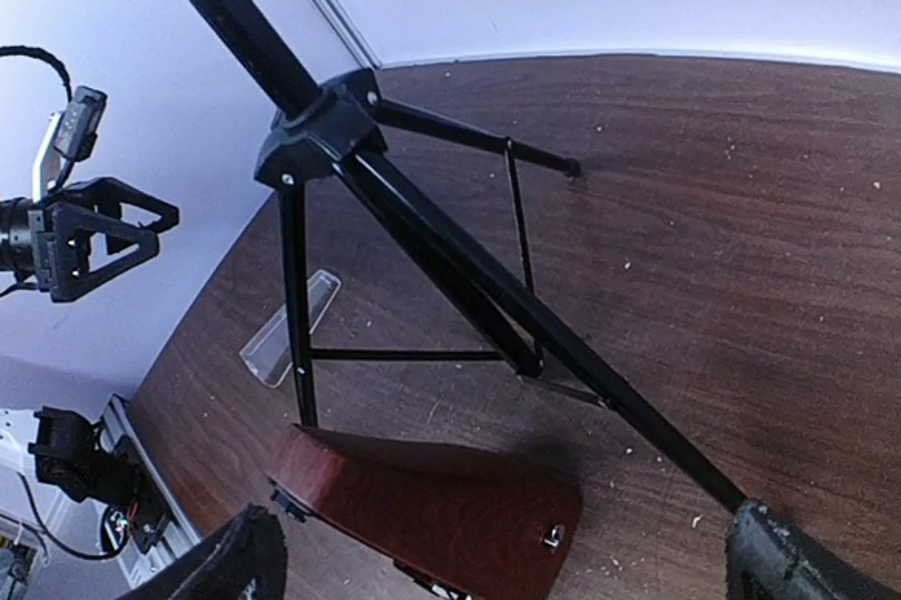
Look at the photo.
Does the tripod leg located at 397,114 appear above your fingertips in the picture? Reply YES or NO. YES
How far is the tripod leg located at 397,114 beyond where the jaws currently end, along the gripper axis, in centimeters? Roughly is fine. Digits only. 20
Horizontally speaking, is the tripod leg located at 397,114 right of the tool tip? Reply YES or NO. NO
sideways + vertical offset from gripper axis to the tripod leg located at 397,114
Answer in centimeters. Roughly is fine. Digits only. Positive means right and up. [-5, 5]
